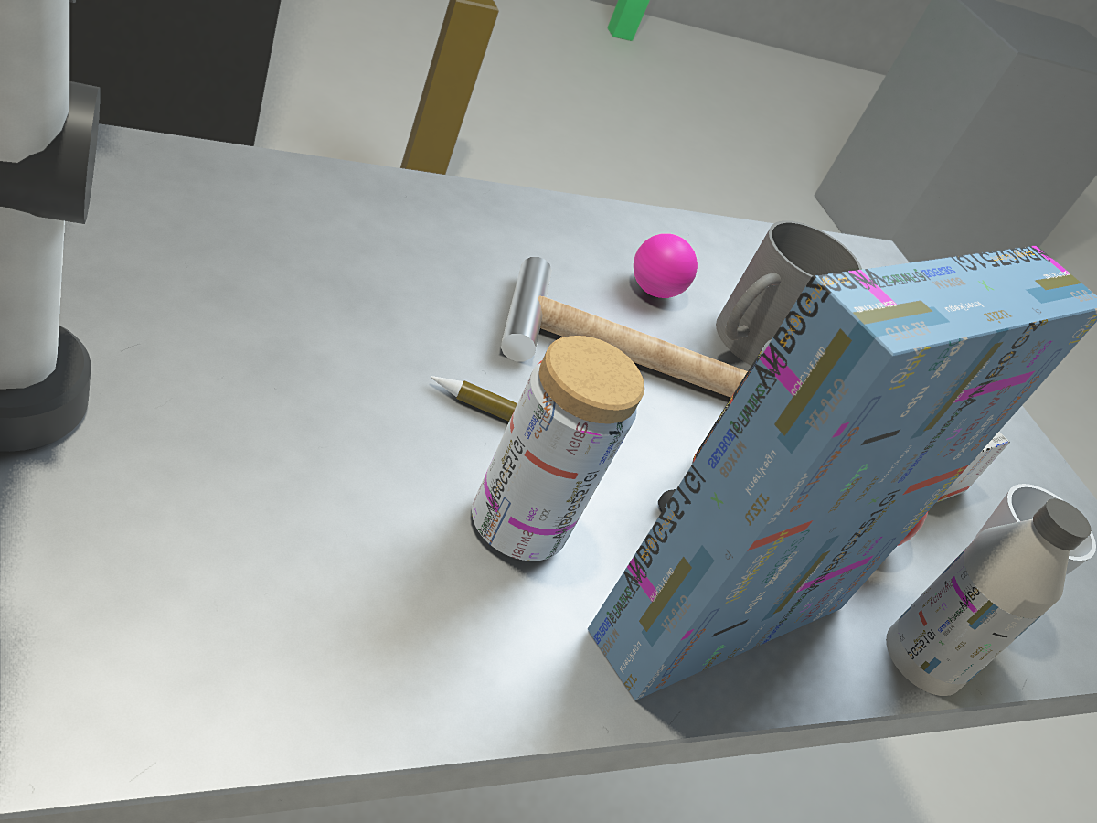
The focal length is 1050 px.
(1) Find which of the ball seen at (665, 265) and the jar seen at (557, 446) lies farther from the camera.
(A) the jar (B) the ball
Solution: (B) the ball
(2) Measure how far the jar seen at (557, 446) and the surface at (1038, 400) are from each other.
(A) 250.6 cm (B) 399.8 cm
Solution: (A) 250.6 cm
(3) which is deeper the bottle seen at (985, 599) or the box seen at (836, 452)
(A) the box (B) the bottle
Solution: (B) the bottle
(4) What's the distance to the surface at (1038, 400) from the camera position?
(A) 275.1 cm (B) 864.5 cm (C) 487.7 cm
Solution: (A) 275.1 cm
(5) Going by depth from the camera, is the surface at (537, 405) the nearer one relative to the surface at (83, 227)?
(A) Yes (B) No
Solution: (A) Yes
